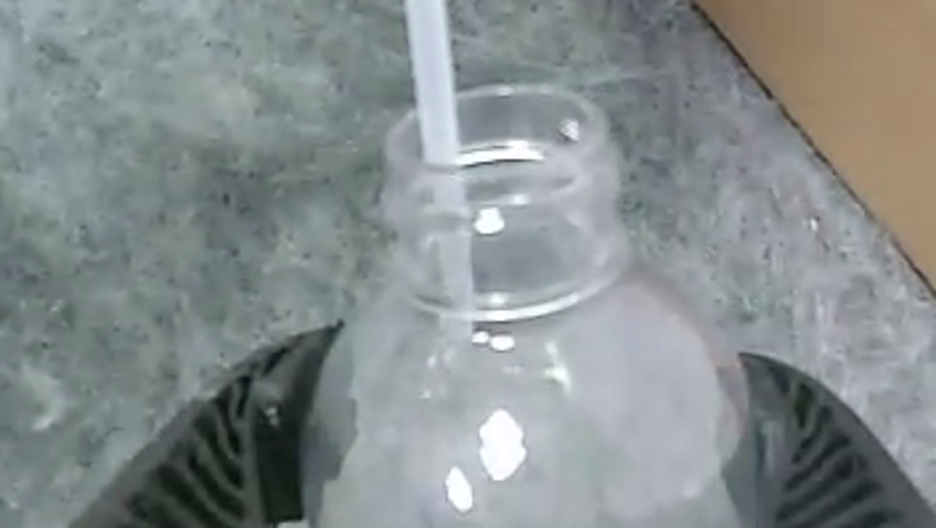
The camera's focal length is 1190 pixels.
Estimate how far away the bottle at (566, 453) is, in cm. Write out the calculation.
Physical span ≈ 4.5 cm
Edges: (306, 453), (757, 453)
Span in pixels = 757 - 306 = 451 px
Distance = focal length · physical span / span in pixels = 1190 · 4.5 / 451 = 11.9 cm
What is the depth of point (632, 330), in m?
0.120
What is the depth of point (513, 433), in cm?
11.4
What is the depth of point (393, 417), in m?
0.116
